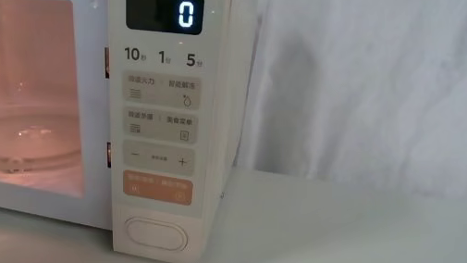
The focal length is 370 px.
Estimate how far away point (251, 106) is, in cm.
60.2
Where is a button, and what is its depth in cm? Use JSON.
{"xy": [150, 232], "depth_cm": 32.1}
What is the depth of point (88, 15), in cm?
25.0
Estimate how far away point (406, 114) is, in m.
0.550
